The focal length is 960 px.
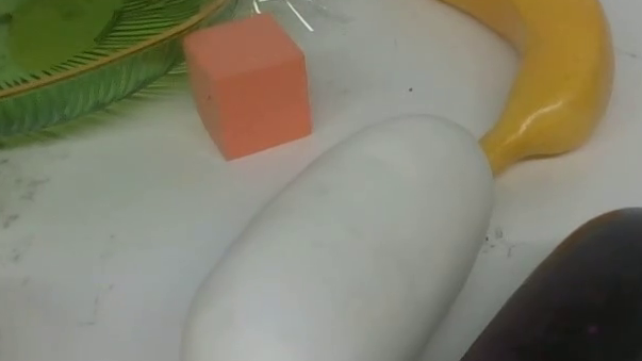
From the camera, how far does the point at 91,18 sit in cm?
42.9

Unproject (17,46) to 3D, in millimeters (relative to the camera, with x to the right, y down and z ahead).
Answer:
(-127, -56, 418)

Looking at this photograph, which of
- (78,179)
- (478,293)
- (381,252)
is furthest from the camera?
(78,179)

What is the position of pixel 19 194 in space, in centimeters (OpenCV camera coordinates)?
(-10.6, 0.5, 34.9)

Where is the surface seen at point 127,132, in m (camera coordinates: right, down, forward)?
(-0.073, -0.018, 0.372)

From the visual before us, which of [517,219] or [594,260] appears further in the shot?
[517,219]

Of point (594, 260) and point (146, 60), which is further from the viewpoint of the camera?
point (146, 60)

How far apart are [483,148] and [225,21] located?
0.433ft

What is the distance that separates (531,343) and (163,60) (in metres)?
0.193

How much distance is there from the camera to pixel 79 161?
14.18 inches

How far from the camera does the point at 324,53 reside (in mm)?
403

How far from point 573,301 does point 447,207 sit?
46 mm

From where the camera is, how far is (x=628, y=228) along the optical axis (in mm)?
263

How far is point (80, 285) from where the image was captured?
0.312m

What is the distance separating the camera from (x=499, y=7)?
0.379 m

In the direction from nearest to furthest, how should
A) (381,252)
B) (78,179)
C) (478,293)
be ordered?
(381,252)
(478,293)
(78,179)

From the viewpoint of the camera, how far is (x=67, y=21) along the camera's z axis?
0.429 m

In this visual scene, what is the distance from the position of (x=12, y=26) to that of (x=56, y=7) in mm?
21

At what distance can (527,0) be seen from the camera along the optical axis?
1.190 feet

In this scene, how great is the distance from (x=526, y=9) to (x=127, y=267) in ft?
0.569

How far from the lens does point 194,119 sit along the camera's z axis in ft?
1.229

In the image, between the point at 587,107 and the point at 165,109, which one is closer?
the point at 587,107

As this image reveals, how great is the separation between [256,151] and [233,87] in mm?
30
